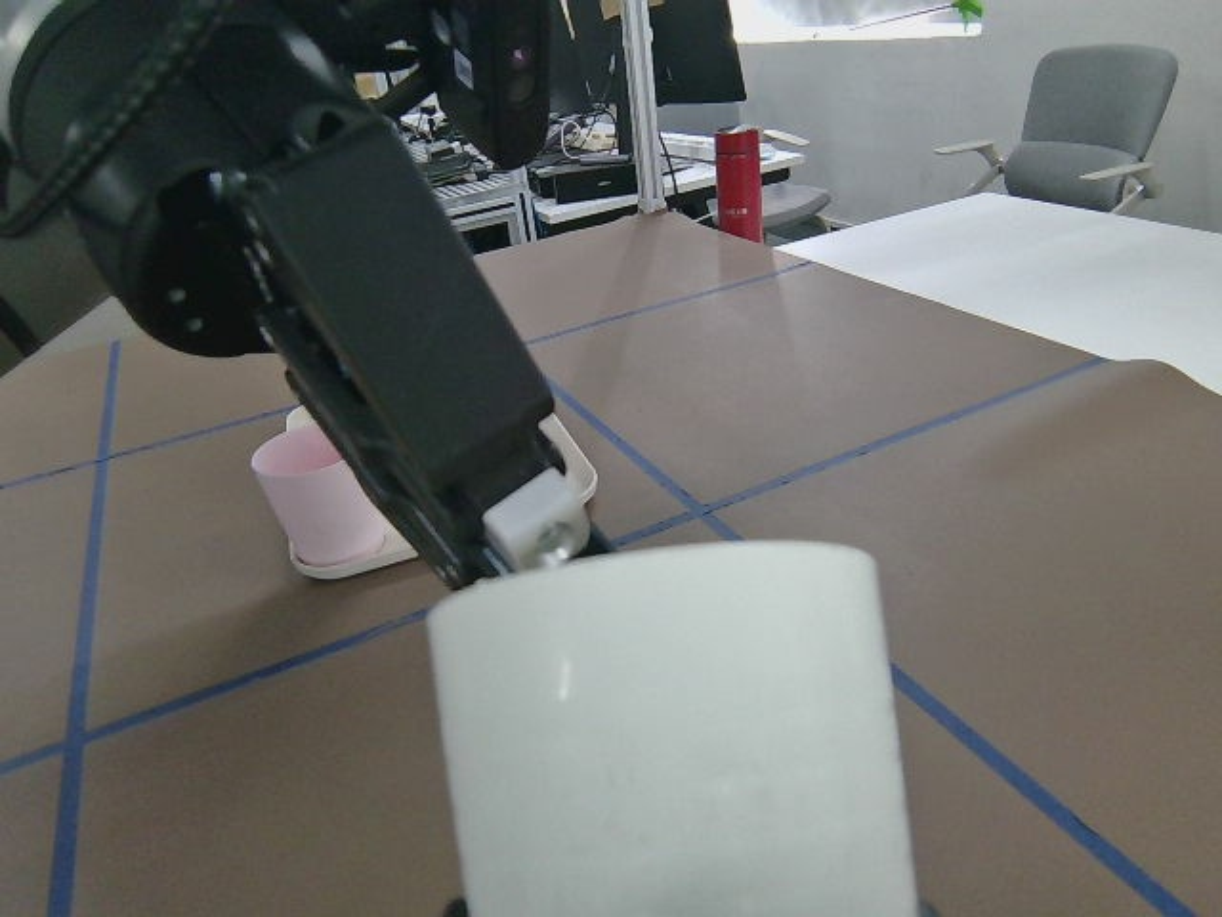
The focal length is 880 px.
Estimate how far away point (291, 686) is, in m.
0.503
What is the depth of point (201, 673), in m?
0.524
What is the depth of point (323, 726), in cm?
47.2
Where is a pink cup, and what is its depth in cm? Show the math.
Position in the image: (325, 511)
Edges: (287, 432), (351, 559)
Size in pixels = √((351 - 287)² + (559 - 432)²) = 142 px
Physical size ≈ 9.8 cm
Depth = focal length × physical size / size in pixels = 880 × 9.8 / 142 = 60.7 cm
